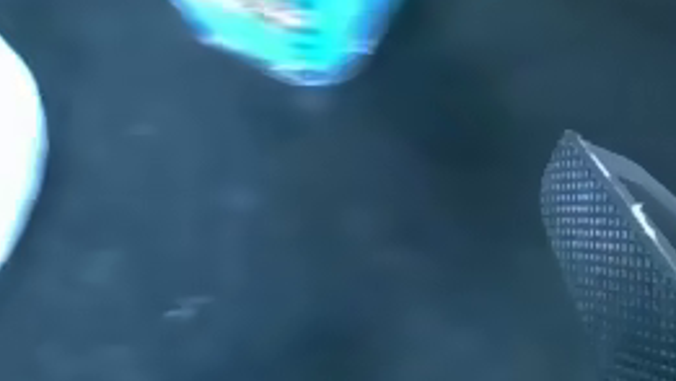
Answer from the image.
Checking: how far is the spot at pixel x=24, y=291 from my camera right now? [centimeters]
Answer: Looking through the camera, the spot at pixel x=24, y=291 is about 24.7 cm away.
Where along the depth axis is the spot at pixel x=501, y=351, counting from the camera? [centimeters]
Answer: From the lens, the spot at pixel x=501, y=351 is about 24.7 cm away.
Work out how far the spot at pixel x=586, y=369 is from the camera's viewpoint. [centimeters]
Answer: As far as I can tell, the spot at pixel x=586, y=369 is 24.7 cm from the camera.
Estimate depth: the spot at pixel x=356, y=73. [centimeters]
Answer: As far as I can tell, the spot at pixel x=356, y=73 is 25.6 cm from the camera.
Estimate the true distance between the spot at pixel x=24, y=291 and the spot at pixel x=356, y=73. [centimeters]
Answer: The spot at pixel x=356, y=73 lies at a distance from the spot at pixel x=24, y=291 of about 12.1 cm.
